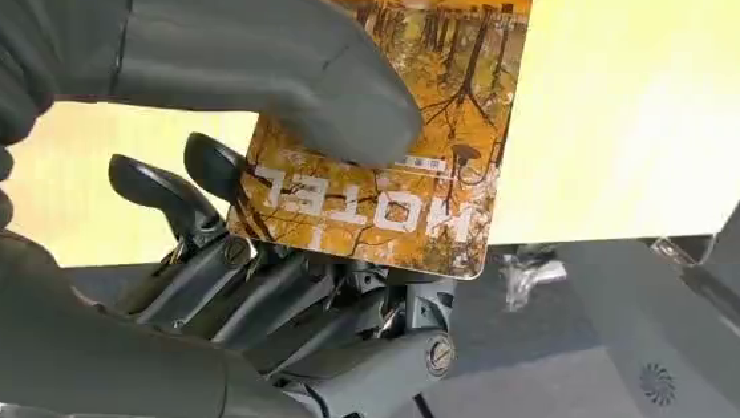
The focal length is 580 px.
Please tell me the depth of the card at (464, 63) as seen from the camera.
a. 0.43 m
b. 0.23 m
c. 0.07 m
d. 0.12 m
d
Quick one: depth of the point at (344, 223)?
a. 0.12 m
b. 0.22 m
c. 0.07 m
d. 0.40 m
a
checking depth order, the point at (84, 256) or the point at (433, 7) nearer the camera?
a. the point at (433, 7)
b. the point at (84, 256)
a
Please report the distance between the lens and the point at (89, 128).
a. 0.23 m
b. 0.38 m
a
